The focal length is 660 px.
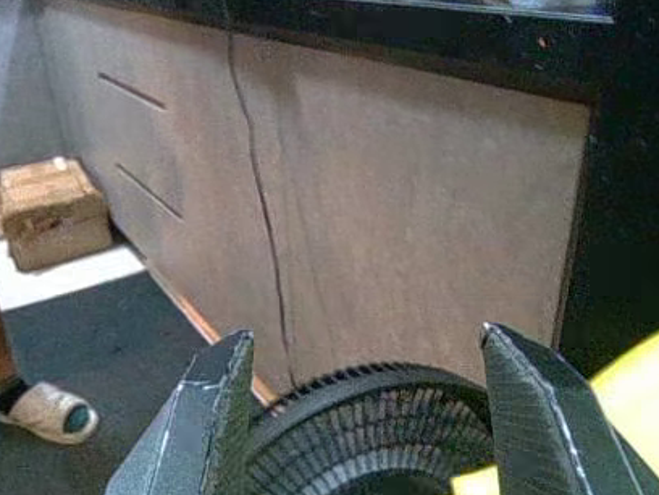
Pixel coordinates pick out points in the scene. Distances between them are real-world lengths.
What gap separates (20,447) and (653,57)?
1145mm

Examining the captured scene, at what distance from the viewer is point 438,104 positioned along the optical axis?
2.154 ft

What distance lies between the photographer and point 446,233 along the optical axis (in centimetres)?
70.3

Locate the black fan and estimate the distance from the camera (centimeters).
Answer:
(362, 440), 48.5 centimeters

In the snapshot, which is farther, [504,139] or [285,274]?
[285,274]

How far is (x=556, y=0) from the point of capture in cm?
54.7

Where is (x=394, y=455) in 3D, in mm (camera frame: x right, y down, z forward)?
(49, 158, 500)

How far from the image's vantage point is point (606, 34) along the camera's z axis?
467 mm

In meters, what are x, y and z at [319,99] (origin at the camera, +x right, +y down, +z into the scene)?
(-0.015, -0.186, 0.837)

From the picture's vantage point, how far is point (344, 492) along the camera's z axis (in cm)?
48.7

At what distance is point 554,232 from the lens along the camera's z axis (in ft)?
1.903

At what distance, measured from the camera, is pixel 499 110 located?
594mm

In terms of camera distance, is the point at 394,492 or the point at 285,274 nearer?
the point at 394,492

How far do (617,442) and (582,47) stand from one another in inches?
18.45

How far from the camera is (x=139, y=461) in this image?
0.246 feet

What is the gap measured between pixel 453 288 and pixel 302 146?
1.000 ft

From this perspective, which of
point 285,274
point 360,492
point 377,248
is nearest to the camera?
point 360,492

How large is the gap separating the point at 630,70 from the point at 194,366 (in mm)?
446
